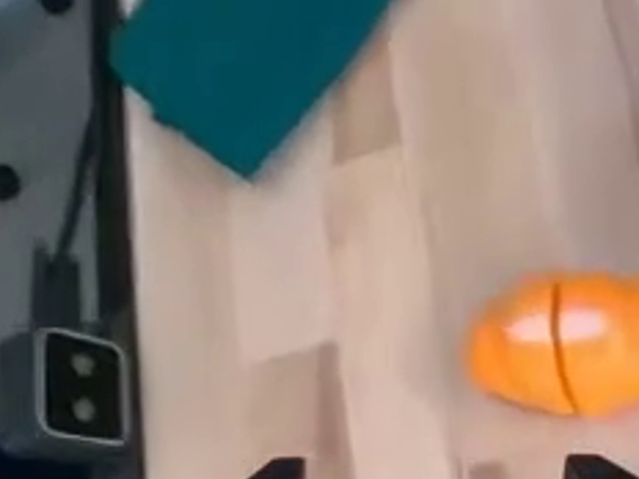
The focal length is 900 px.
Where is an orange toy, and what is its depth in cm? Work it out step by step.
Pixel: (585, 339)
Endpoints: (586, 273), (586, 414)
Apparent size = 414 - 273 = 141 px
Actual size ≈ 4.2 cm
Depth = focal length · actual size / apparent size = 900 · 4.2 / 141 = 26.8 cm
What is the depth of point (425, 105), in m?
0.340
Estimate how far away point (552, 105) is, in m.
0.316
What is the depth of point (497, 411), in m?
0.300
